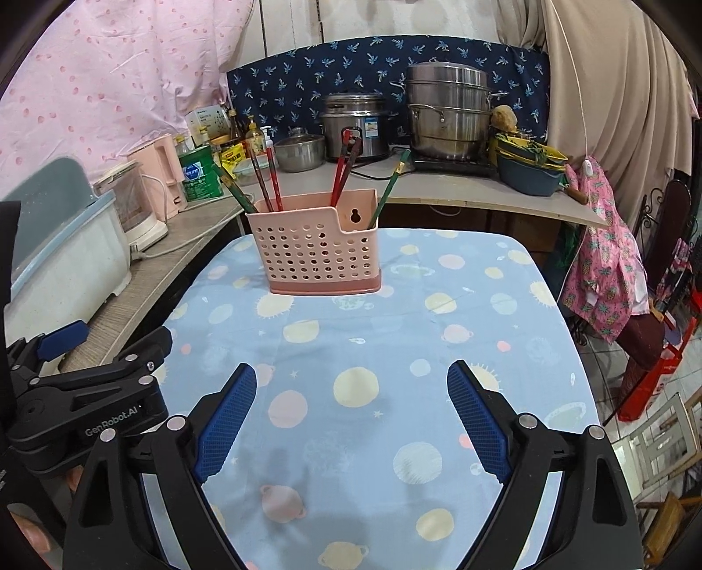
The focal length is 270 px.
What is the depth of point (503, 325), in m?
0.346
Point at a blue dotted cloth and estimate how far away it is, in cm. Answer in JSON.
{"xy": [352, 466], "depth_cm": 23.5}
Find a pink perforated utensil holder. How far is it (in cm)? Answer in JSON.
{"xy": [315, 248], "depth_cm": 38.3}
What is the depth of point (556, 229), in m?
0.694
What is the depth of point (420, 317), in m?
0.376
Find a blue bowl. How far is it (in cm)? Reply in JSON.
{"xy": [532, 181], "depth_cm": 61.3}
